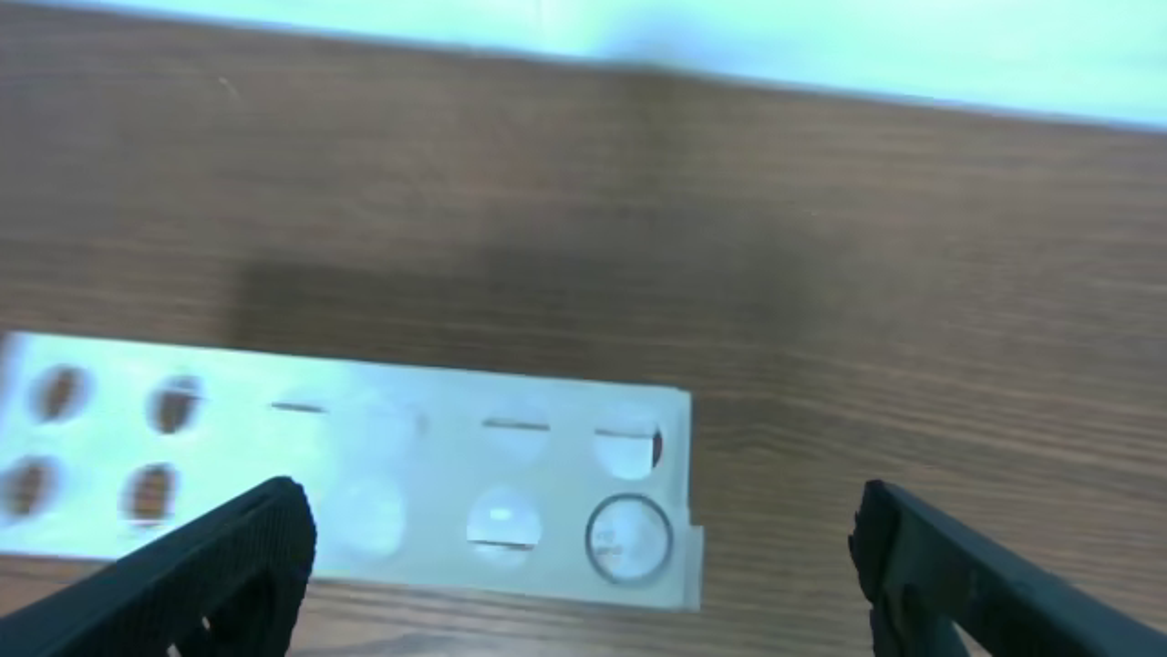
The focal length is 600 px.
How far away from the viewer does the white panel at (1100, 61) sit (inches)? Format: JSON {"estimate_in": 10.4}
